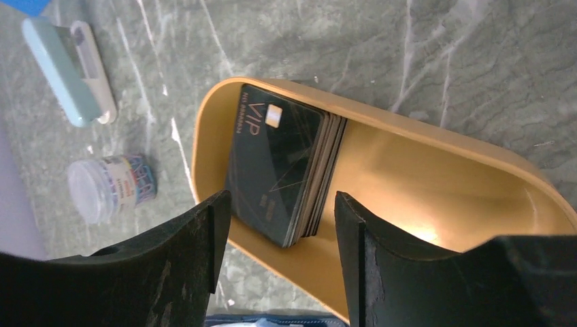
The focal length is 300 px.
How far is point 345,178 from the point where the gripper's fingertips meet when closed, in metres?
0.046

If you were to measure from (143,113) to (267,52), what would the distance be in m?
0.159

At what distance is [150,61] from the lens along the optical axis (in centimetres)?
26.2

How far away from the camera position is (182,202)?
0.923 feet

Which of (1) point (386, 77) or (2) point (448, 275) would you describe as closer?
(2) point (448, 275)

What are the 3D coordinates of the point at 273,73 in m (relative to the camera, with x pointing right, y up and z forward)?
(-0.013, 0.058, 0.194)

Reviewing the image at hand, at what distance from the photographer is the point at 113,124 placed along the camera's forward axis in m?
0.320

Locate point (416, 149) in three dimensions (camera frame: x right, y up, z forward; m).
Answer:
(0.062, 0.006, 0.150)

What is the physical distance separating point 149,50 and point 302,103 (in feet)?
0.614

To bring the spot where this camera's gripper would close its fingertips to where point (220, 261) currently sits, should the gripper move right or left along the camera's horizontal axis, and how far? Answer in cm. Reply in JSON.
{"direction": "left", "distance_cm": 2.6}

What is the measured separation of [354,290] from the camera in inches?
4.05

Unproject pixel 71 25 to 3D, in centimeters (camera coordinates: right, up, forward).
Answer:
(-24.7, 15.1, 32.4)

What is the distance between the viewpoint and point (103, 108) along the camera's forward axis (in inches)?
11.78

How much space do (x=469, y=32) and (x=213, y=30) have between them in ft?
0.539

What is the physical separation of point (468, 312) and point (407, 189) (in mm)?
120

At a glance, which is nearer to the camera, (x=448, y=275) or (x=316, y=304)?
(x=448, y=275)

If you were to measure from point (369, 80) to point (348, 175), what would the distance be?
0.055 m

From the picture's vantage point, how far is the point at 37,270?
0.041 meters

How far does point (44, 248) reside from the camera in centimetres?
57.3

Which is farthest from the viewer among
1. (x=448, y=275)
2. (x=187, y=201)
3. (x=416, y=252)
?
(x=187, y=201)

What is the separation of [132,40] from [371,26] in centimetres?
22.5

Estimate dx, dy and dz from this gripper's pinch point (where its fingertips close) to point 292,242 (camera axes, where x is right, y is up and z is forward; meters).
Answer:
(0.005, -0.029, 0.028)

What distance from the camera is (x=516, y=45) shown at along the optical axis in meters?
0.125

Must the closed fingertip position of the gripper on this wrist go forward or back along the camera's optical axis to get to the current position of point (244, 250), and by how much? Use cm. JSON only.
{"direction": "forward", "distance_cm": 3.1}

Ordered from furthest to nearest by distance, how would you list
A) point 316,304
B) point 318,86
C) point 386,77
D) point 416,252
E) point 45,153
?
point 45,153, point 316,304, point 318,86, point 386,77, point 416,252

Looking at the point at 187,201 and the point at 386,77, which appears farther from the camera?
the point at 187,201

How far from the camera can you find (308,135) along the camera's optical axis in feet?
0.495
